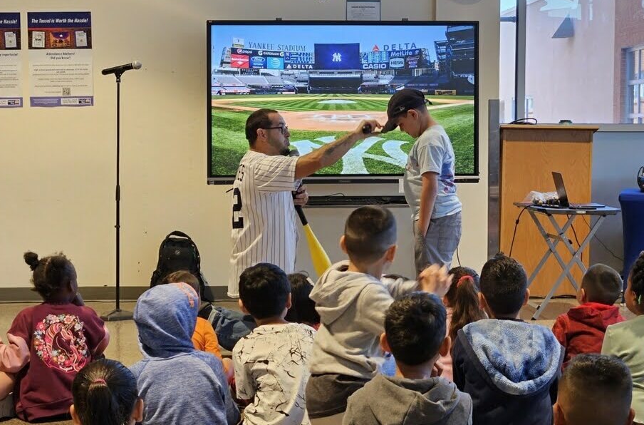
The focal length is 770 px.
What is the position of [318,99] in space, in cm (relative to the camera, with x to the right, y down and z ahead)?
(-3, -83, 564)

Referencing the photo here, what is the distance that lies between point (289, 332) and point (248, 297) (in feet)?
0.57

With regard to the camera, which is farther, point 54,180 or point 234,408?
point 54,180

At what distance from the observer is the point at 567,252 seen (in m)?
5.79

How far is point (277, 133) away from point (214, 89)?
7.37 feet

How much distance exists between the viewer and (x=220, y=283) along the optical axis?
5.87m

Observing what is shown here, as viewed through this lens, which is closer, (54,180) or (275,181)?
(275,181)

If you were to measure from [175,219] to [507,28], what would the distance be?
10.2 feet

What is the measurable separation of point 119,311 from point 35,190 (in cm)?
126

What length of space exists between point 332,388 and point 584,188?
4.22 meters

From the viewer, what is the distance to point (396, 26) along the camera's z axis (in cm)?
559

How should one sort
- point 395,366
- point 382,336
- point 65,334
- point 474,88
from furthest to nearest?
point 474,88 > point 65,334 > point 395,366 > point 382,336

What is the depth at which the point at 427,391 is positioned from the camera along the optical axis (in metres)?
1.68

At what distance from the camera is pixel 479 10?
5743 millimetres

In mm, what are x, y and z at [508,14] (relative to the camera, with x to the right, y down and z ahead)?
(1536, -1630, 6340)

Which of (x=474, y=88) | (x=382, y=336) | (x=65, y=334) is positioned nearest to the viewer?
(x=382, y=336)

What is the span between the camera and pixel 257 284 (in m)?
2.38

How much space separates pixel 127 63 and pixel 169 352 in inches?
153

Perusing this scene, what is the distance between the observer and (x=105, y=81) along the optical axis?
18.9ft

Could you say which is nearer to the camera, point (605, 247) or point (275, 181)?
point (275, 181)

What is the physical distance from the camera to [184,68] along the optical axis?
5758 millimetres

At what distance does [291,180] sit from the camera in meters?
3.31

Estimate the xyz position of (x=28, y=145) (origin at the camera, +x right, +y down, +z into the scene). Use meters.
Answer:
(-2.21, -0.51, 5.78)
